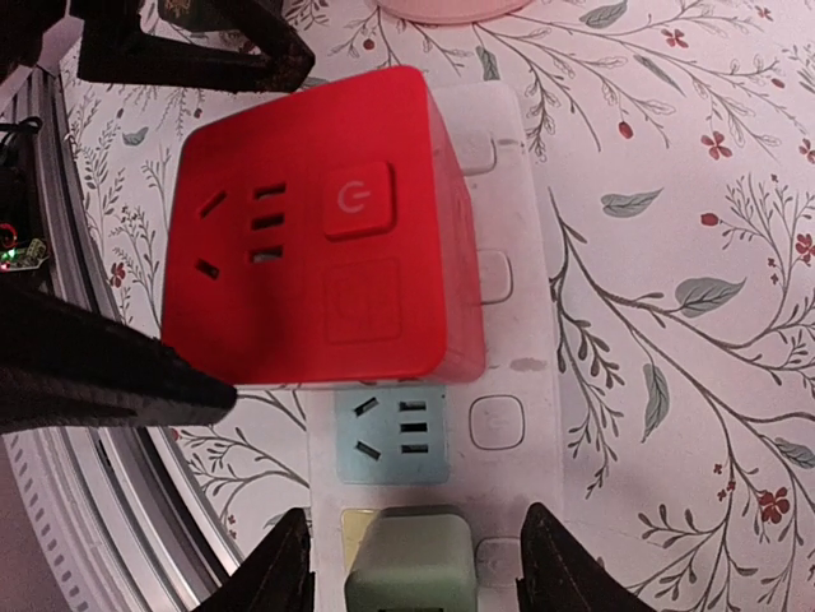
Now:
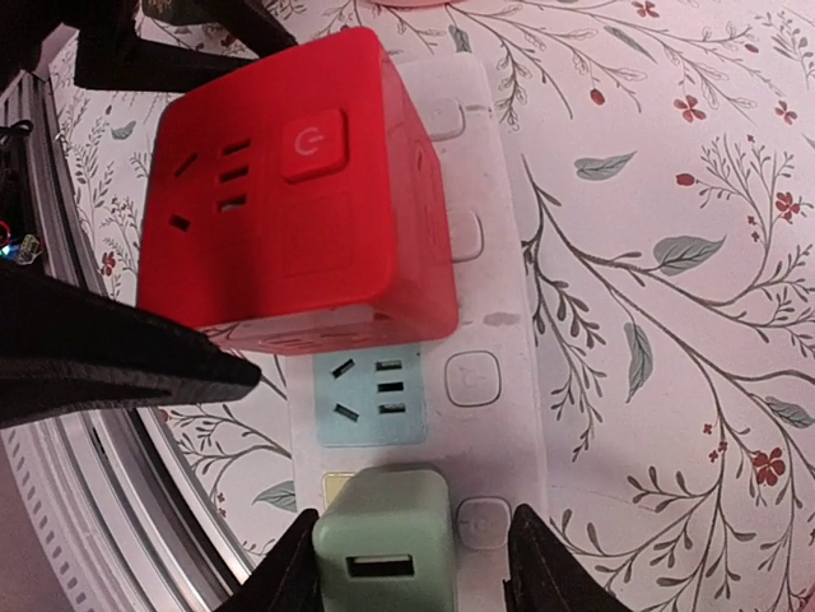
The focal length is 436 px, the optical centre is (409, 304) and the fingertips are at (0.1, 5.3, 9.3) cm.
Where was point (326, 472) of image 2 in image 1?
[346, 507]
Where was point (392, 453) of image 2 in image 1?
[413, 492]
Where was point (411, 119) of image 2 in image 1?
[451, 162]
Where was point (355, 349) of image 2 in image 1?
[379, 388]
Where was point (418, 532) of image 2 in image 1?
[448, 585]
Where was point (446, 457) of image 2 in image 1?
[467, 498]
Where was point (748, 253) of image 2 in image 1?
[766, 295]
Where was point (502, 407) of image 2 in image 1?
[525, 451]
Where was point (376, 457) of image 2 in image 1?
[397, 495]
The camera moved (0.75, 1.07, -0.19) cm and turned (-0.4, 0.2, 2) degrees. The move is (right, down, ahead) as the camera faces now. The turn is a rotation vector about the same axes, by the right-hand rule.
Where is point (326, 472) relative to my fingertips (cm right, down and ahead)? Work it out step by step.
Match in image 1: (346, 507)
Lens distortion: too large to triangulate
Depth by eye ≈ 12.2 cm
Right of the camera ≈ -2.5 cm
Down from the camera ≈ 5.0 cm
From the fingertips = (right, down, depth) − fingertips = (-2.5, 5.0, 12.2) − (0.1, 5.3, 9.3) = (-2.6, -0.3, 2.9) cm
Between the fingers? no
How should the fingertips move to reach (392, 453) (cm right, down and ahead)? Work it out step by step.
Match in image 1: (413, 492)
Lens distortion: too large to triangulate
Depth by eye ≈ 11.9 cm
Right of the camera = (x − centre x) × depth ÷ focal length = (392 − 409) × 11.9 ÷ 436 = -0.5 cm
Down from the camera = (y − centre y) × depth ÷ focal length = (453 − 304) × 11.9 ÷ 436 = 4.1 cm
From the fingertips = (right, down, depth) − fingertips = (-0.5, 4.1, 11.9) − (0.1, 5.3, 9.3) = (-0.6, -1.2, 2.6) cm
Between the fingers? no
